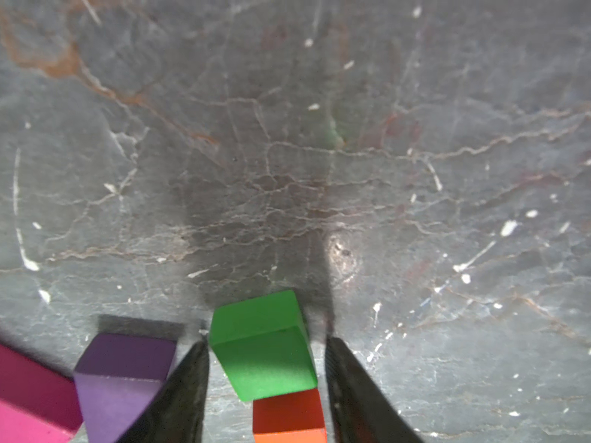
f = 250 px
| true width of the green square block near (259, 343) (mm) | 29 |
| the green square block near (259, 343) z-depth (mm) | 76 |
